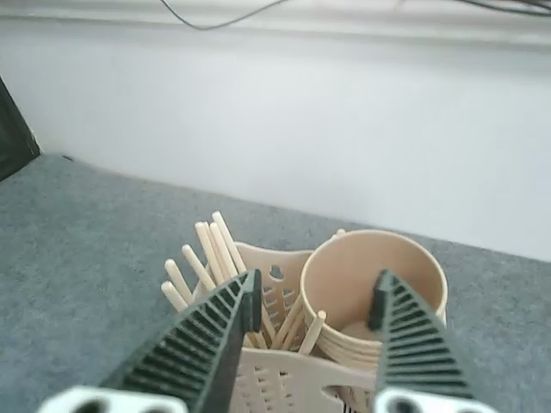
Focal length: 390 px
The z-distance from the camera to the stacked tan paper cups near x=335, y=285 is 24.6 centimetres.
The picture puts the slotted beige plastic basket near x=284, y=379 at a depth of 23.1 centimetres.
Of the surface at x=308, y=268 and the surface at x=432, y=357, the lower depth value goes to the surface at x=432, y=357.
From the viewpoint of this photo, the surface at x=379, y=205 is 47.8 centimetres away.
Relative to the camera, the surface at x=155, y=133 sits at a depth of 54.9 centimetres.
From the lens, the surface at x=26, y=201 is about 58.6 centimetres away.
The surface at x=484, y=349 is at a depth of 36.4 centimetres.
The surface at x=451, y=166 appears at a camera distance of 40.9 centimetres.
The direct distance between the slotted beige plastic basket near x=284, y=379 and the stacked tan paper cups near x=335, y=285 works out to 6.3 centimetres.
